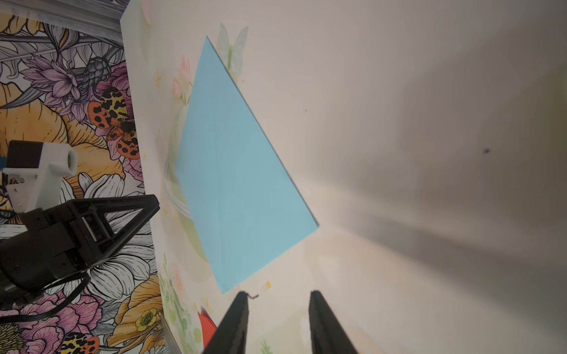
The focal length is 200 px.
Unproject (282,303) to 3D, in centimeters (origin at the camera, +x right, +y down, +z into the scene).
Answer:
(0.3, 9.9, 17.6)

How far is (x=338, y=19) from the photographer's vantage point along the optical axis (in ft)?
0.35

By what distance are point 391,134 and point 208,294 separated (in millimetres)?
315

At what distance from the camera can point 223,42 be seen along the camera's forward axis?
6.97 inches

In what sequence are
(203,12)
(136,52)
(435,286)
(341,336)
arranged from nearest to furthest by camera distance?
(341,336) < (435,286) < (203,12) < (136,52)

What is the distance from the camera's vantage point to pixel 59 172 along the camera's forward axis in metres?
0.24

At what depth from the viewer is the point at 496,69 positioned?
7.1cm

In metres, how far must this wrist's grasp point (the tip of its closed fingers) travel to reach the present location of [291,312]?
0.09

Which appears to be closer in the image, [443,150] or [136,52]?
[443,150]

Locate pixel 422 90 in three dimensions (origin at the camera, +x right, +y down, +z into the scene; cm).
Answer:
(6.3, -3.8, 8.7)

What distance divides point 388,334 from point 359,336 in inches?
0.79

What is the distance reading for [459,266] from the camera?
8.7cm

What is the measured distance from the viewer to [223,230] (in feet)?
0.76

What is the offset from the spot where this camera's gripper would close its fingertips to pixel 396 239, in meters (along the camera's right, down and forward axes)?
(0.060, -0.024, 0.008)

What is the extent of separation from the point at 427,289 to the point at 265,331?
166mm

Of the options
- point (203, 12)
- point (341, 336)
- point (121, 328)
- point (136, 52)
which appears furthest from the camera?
point (121, 328)

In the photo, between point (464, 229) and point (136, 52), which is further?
point (136, 52)

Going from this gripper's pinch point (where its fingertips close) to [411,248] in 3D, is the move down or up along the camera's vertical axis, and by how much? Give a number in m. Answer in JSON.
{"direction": "up", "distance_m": 0.021}

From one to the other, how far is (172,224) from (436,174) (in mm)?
401

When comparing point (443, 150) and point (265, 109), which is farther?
point (265, 109)

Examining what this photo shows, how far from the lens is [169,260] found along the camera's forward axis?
42.9cm

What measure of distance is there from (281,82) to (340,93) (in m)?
0.05

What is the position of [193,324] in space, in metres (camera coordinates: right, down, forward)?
(-0.161, 0.247, 0.376)

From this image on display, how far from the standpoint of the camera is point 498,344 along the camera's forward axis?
0.08 meters

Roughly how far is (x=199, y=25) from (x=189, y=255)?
0.30m

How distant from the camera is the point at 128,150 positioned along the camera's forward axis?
49.8 centimetres

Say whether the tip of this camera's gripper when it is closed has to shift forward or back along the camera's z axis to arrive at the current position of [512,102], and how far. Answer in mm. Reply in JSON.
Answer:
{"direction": "back", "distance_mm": 26}
